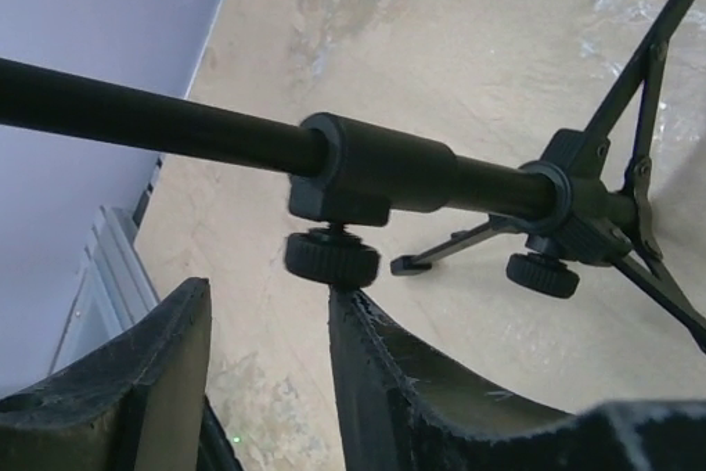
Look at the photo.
**Tell me how long the clamp knob is, end to end. In mm, please.**
22 millimeters

**Could you tell me whether the clamp knob would fit into a gap 30 millimeters wide? (yes/no)**
yes

**I need the actual distance from the tripod stand at (395, 171) to the clamp knob at (330, 255), not the on-screen one. In mm, please.**
24 millimeters

